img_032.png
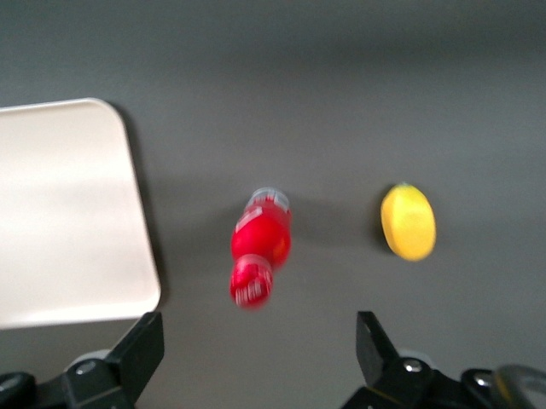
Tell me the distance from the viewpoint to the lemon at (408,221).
Around 33.4 cm.
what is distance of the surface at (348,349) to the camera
Around 41.8 cm.
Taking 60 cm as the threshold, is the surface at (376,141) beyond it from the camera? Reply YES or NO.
NO.
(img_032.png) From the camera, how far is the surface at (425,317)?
Somewhere near 40.6 cm.
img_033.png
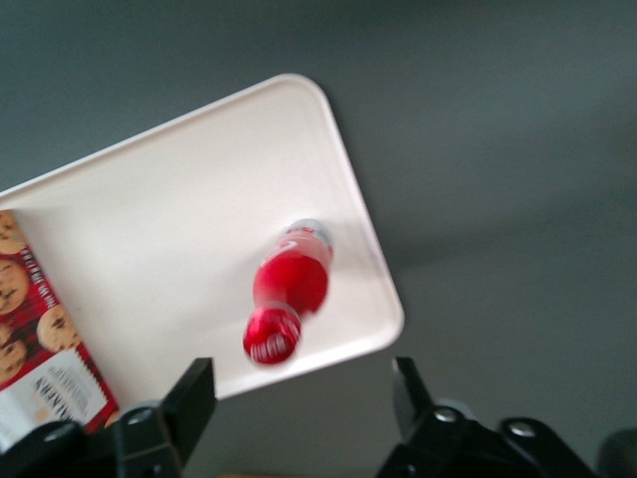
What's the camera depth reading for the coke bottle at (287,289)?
The camera is 22.5 cm from the coke bottle at (287,289).
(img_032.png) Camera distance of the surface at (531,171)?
It's about 36.1 cm away.
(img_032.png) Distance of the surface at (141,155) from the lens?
I'd say 36.4 cm.
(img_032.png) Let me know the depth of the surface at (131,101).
It's about 35.1 cm away.
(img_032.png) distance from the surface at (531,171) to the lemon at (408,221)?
My estimate is 16.1 cm.
